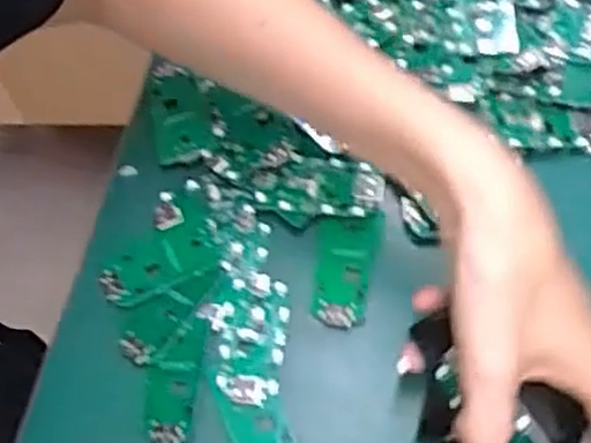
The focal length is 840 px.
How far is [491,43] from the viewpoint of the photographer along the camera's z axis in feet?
1.469

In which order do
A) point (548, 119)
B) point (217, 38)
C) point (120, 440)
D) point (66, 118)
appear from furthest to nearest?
point (66, 118), point (548, 119), point (120, 440), point (217, 38)

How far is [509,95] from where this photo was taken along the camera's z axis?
1.468ft

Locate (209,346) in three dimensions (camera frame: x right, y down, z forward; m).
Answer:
(-0.043, 0.062, 0.415)

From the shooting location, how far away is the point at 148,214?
44.4 cm

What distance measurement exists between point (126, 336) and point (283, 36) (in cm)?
17.8

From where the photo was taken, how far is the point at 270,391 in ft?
1.330

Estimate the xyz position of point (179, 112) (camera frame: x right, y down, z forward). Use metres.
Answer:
(-0.063, -0.059, 0.457)

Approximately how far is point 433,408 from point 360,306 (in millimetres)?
68

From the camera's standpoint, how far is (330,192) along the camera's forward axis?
432 millimetres

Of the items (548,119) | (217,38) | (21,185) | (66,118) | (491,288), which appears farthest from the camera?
(21,185)

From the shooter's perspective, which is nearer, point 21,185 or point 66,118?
point 66,118

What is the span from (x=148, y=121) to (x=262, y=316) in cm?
12.8

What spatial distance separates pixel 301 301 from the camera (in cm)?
42.7

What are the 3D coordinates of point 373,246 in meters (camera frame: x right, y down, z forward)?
(0.039, 0.013, 0.426)

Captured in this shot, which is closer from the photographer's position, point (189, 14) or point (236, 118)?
point (189, 14)

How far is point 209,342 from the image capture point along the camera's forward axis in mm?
416

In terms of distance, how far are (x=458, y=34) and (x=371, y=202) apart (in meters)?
0.107

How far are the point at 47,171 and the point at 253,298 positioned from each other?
3.191 ft

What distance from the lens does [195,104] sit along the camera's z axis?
18.00 inches

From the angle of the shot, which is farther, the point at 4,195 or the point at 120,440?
the point at 4,195

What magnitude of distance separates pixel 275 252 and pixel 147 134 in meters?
0.098

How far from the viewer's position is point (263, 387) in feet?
1.327
